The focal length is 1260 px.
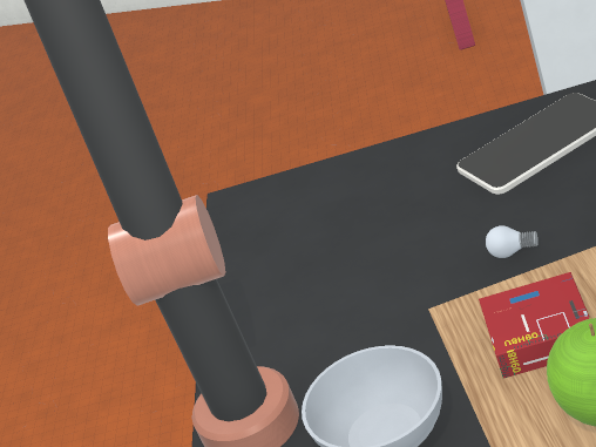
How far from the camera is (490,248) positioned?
113.7cm

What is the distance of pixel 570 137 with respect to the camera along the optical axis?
49.33 inches

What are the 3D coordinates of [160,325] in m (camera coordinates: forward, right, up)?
(2.882, -0.315, -0.233)

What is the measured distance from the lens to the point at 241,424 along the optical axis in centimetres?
103.0

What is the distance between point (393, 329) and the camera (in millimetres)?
1120

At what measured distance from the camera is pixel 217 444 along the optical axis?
1032mm

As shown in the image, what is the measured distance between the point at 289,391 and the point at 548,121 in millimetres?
430

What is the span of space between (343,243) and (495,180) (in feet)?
0.530

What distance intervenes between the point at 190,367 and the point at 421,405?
0.188 metres

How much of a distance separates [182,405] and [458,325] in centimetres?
160.9

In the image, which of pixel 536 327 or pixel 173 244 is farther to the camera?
pixel 536 327

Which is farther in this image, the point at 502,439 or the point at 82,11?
the point at 502,439

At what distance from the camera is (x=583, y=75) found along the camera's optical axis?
2.881 m

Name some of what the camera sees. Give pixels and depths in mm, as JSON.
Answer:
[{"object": "phone", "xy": [537, 142], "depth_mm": 1265}, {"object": "bowl", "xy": [373, 405], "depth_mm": 1041}, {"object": "box", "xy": [532, 322], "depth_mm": 1029}]

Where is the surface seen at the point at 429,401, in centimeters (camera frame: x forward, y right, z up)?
(100.9, 10.5, -14.2)

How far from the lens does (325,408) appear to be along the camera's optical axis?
3.376 ft

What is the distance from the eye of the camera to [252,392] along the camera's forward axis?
103.0 centimetres
